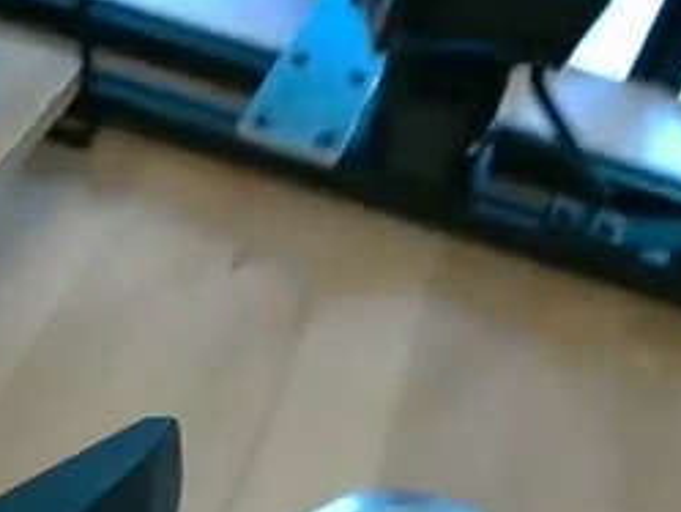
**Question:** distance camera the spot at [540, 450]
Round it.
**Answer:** 34 centimeters

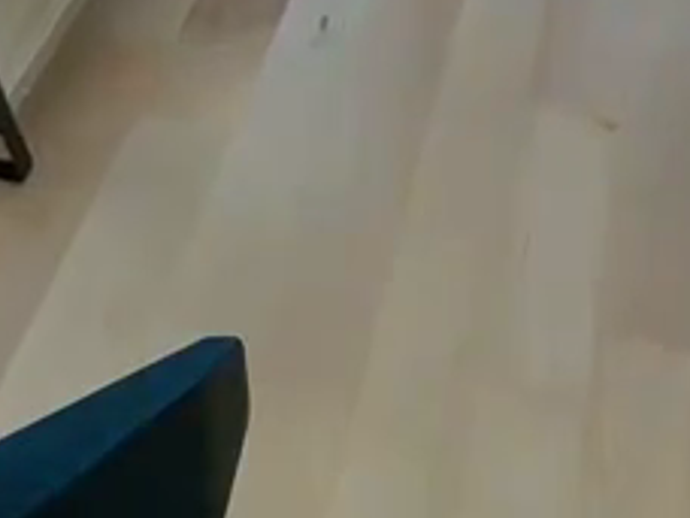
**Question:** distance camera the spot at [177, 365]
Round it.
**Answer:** 10 centimeters

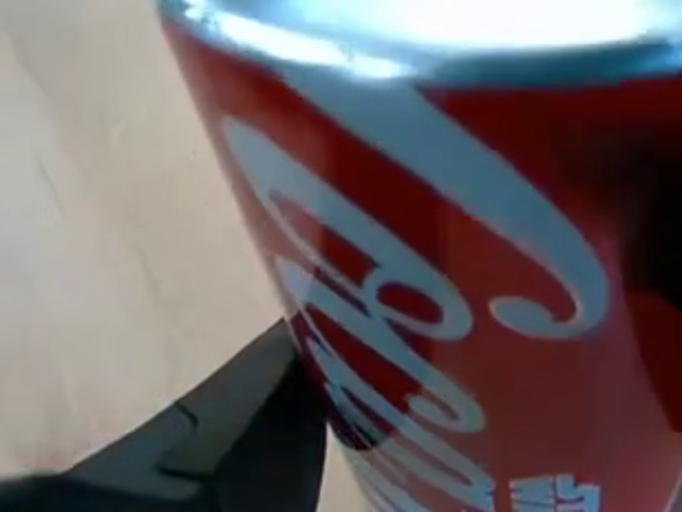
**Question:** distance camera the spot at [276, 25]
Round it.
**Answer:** 6 centimeters

